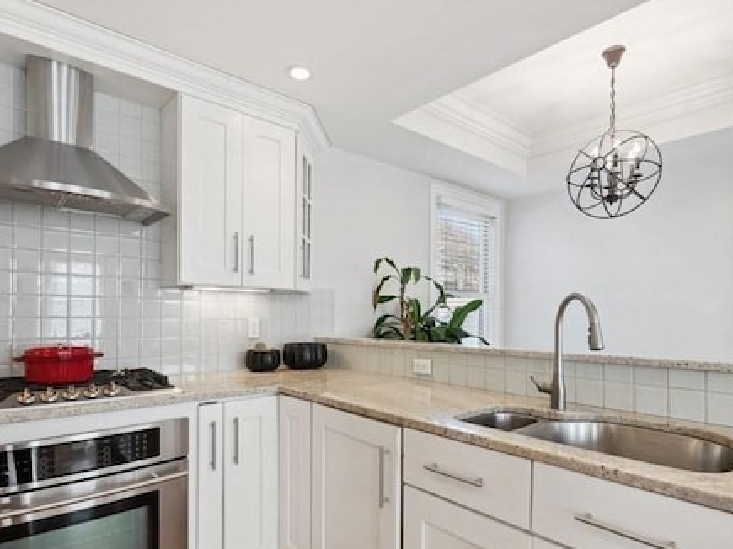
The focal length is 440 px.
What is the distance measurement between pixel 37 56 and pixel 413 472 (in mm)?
2171

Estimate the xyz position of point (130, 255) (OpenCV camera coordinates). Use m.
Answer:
(-1.15, -0.08, 2.20)

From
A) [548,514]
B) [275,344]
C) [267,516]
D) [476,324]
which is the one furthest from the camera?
[476,324]

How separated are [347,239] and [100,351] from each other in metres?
1.65

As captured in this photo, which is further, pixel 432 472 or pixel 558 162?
pixel 558 162

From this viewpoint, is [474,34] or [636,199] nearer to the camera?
[474,34]

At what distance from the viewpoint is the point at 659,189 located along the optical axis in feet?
11.5

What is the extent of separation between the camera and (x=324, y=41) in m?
1.85

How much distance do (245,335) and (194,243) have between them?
0.68m

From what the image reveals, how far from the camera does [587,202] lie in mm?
3974

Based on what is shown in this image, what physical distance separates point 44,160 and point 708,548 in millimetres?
2304

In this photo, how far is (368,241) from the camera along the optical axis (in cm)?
326

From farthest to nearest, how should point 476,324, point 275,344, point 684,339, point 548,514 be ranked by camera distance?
point 476,324
point 684,339
point 275,344
point 548,514

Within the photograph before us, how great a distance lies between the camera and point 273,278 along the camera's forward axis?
2353 mm

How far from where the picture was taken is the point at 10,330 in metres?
1.88

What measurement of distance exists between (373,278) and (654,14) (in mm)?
2130

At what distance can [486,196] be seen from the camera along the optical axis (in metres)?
4.33

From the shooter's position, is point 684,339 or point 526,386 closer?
point 526,386

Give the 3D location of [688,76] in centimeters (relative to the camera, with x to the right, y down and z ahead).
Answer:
(194, -118, 267)

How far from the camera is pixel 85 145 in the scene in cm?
199

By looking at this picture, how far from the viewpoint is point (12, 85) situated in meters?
1.97

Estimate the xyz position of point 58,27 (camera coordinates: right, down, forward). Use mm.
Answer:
(-1154, -916, 1771)

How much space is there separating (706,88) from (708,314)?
158 centimetres
